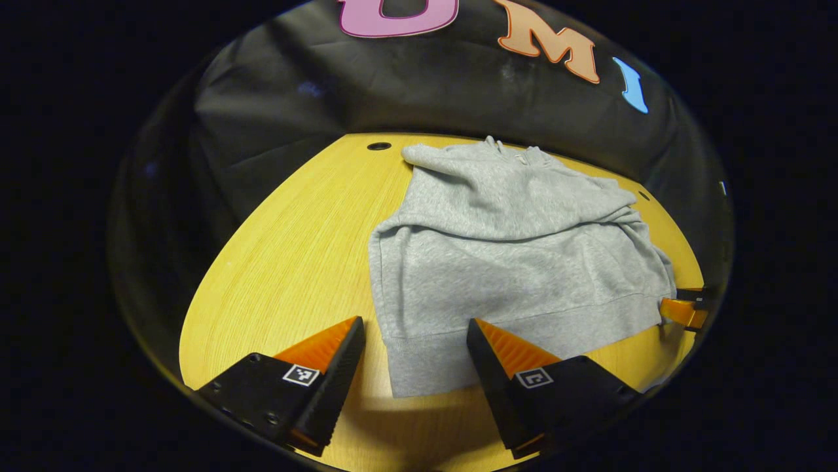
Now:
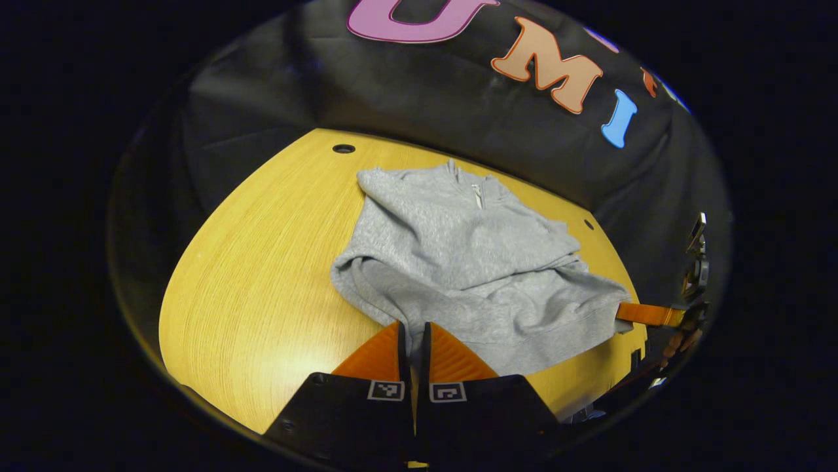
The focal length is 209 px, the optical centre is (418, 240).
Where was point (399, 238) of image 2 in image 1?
[454, 195]
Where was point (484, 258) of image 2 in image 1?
[545, 207]
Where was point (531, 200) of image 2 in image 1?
[576, 169]
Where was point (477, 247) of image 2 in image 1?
[536, 196]
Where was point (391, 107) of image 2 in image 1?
[420, 97]
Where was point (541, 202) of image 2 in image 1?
[585, 171]
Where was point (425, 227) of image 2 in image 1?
[479, 175]
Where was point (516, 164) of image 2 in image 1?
[552, 136]
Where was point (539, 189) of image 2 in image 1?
[580, 160]
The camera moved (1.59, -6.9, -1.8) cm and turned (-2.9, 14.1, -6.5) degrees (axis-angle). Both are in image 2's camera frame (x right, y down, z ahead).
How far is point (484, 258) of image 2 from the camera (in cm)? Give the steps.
In image 1: (545, 207)
Lens distortion: too large to triangulate
Estimated depth ~ 26.4 cm
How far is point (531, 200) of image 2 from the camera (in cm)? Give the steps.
In image 1: (576, 169)
Lens distortion: too large to triangulate
Estimated depth ~ 51.6 cm
